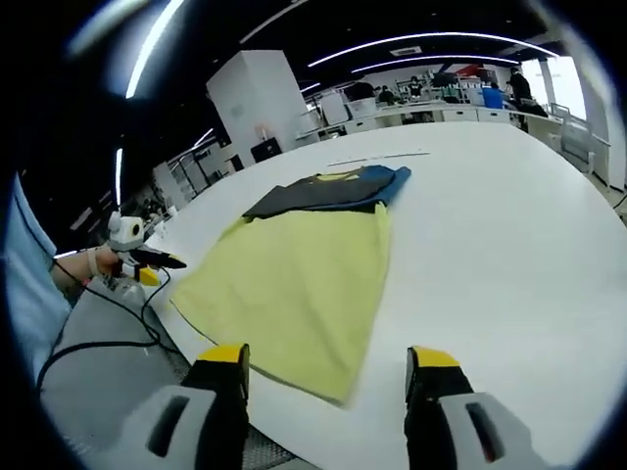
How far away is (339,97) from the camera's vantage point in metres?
1.92

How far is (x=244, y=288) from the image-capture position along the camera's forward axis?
9.64 inches

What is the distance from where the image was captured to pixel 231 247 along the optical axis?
1.167ft

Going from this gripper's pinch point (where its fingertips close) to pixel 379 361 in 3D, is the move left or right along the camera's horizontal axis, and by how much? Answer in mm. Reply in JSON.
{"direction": "right", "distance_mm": 27}

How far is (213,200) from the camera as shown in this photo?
3.068 feet

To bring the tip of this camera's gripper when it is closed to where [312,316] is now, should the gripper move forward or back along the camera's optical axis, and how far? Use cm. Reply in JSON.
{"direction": "forward", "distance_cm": 4.9}

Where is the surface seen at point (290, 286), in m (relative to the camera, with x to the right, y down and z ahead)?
(-0.036, 0.037, 0.217)

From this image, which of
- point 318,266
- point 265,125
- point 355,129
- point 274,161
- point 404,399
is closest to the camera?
point 404,399

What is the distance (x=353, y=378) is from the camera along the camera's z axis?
0.12 m

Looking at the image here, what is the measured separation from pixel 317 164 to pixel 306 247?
0.48 metres

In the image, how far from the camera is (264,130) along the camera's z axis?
2.47 m

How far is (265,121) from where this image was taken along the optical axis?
2376mm

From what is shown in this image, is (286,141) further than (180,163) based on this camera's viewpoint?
No

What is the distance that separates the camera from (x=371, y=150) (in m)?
0.58

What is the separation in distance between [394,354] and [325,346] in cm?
5.3

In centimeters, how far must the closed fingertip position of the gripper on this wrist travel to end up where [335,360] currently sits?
2.6

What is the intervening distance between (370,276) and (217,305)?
0.19m

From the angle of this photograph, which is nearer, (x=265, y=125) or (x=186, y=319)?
(x=186, y=319)

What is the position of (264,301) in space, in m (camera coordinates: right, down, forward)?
(-0.065, 0.054, 0.214)

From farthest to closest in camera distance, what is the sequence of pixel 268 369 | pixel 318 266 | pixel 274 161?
pixel 274 161 > pixel 318 266 > pixel 268 369

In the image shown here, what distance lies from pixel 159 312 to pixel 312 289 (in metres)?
0.31

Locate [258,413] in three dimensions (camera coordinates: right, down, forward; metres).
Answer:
(-0.051, 0.124, 0.116)

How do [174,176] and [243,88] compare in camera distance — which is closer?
[243,88]

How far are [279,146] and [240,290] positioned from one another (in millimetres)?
2775

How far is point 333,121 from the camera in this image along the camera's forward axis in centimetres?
216.3

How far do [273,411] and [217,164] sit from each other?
21.169 ft

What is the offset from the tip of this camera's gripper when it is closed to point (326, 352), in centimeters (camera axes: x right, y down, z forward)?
(-0.9, 2.2, 1.7)
